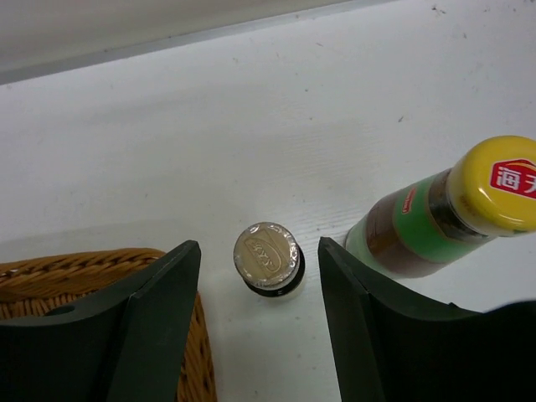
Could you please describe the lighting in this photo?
Rather dim and soft

Distance, please: fingertips to the yellow-capped bottle at (469, 202). A rough figure will do. Write numbers in words.
Three inches.

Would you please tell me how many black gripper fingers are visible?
There are two black gripper fingers visible.

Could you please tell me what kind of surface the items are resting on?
They are on a plain white surface with a few small marks.

